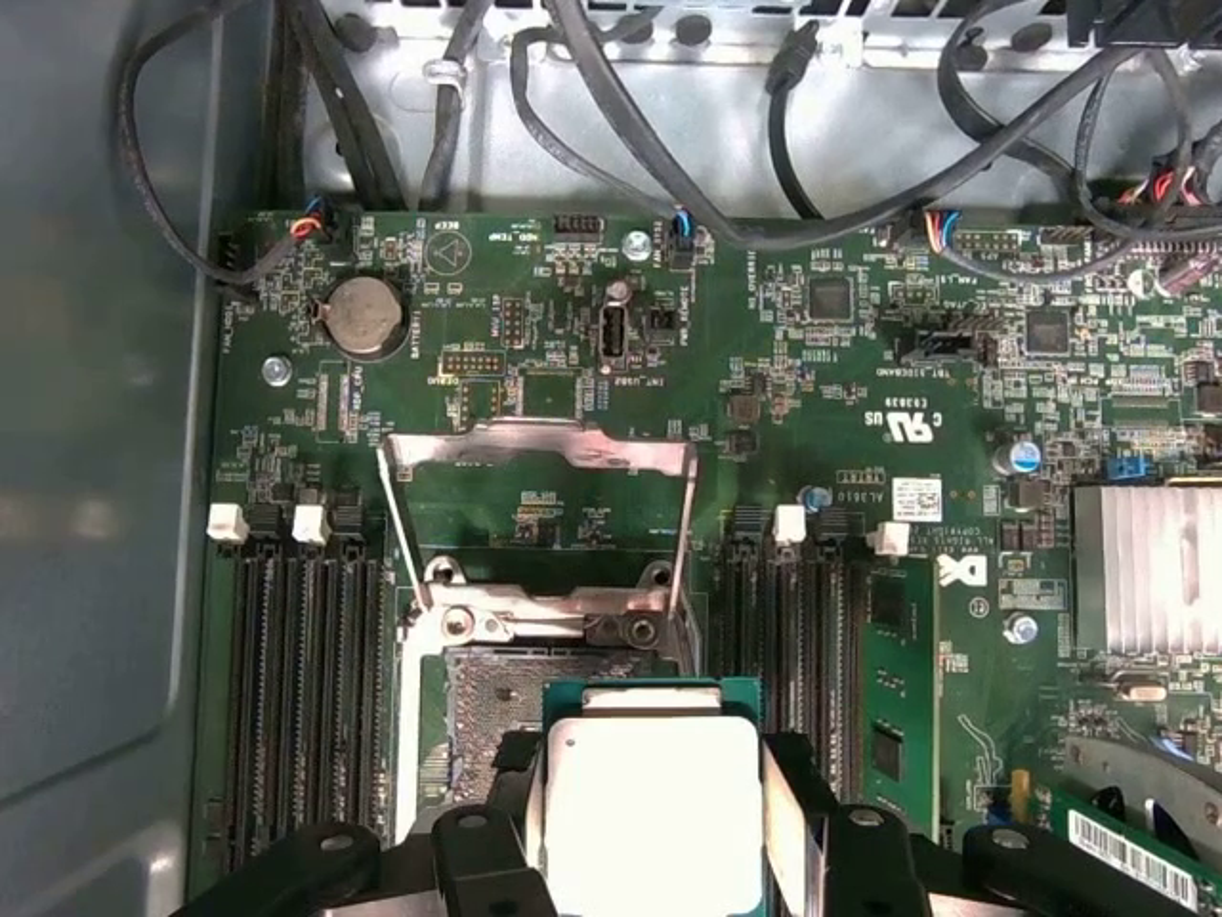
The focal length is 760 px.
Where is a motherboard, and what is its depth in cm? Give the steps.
Pixel: (888, 486)
Edges: (214, 545), (1207, 568)
Apparent size = √((1207 − 214)² + (568 − 545)²) = 993 px
Real size ≈ 24.4 cm
Depth = focal length × real size ÷ apparent size = 760 × 24.4 ÷ 993 = 18.7 cm
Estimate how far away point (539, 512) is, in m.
0.196
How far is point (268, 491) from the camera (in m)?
0.196
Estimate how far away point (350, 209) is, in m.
0.219
